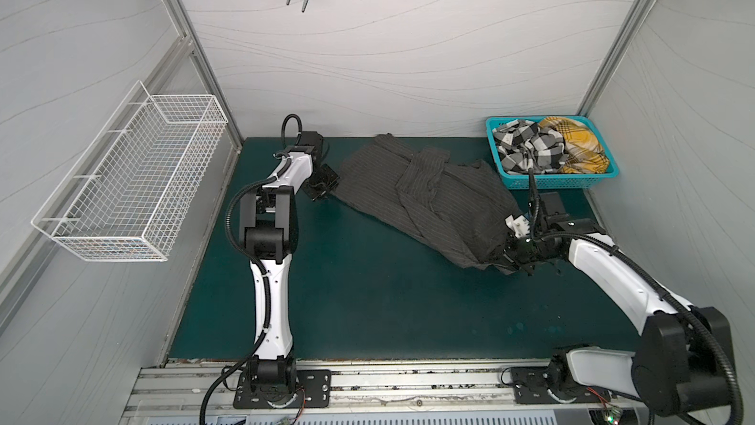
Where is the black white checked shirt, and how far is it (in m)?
(524, 146), 1.117 m
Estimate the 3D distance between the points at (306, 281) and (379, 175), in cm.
39.5
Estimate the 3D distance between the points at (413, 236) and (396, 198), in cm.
14.0
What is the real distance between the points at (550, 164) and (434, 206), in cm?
38.1
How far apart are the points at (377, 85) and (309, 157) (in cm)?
42.0
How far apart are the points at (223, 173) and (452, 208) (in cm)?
77.9
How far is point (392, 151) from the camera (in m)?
1.21
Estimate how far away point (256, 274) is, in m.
0.63
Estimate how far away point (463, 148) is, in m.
1.26
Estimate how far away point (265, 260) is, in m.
0.63
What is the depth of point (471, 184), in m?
1.09
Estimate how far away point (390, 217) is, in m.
1.03
